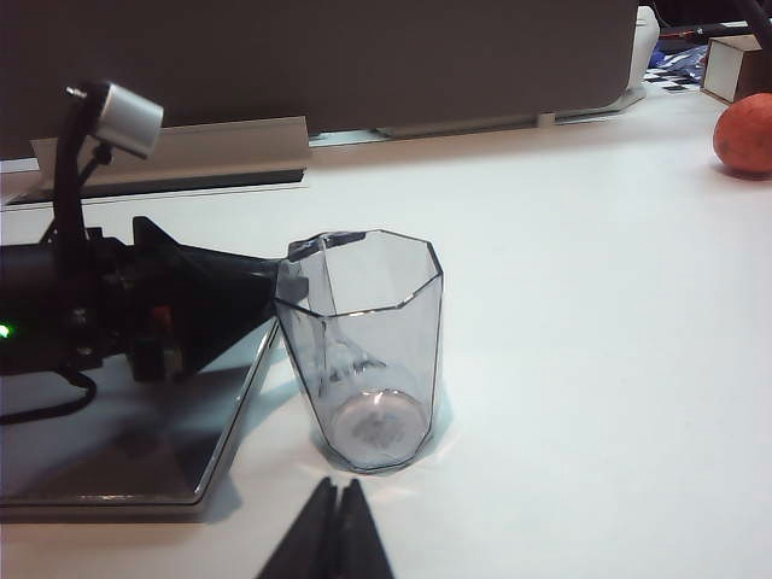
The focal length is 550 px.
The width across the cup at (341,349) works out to 7.1 cm.
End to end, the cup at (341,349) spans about 12.3 cm.
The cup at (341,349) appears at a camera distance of 24.3 cm.
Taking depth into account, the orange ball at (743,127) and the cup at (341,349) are 48.6 cm apart.
